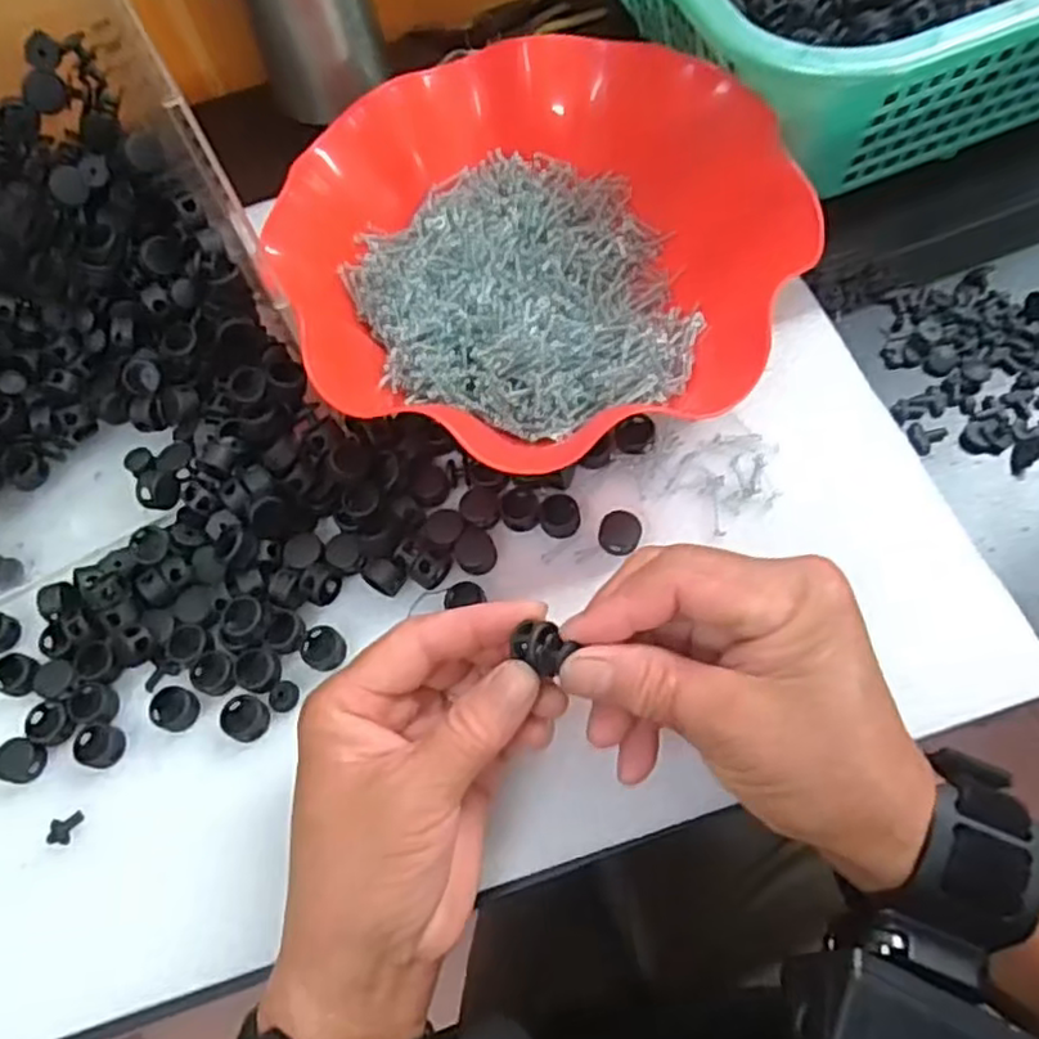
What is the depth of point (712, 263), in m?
0.33
